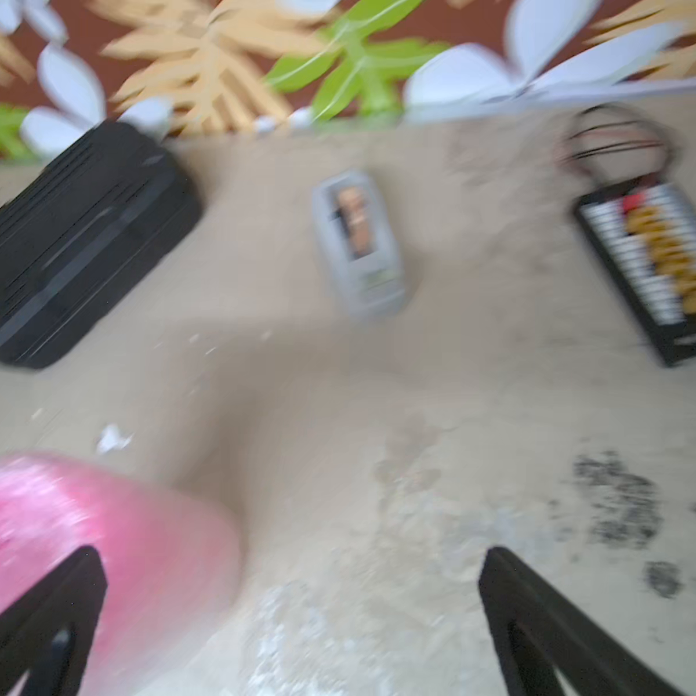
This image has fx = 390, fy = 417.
The left/right displacement of the grey tape dispenser relative to the tool tip is 5.5 cm to the right.
Aligning the TCP with the black oval padded case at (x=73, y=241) requires a shift to the left.
I can touch the black connector board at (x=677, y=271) with my fingertips by moving 27.4 cm to the right, 0.8 cm up and 21.2 cm forward.
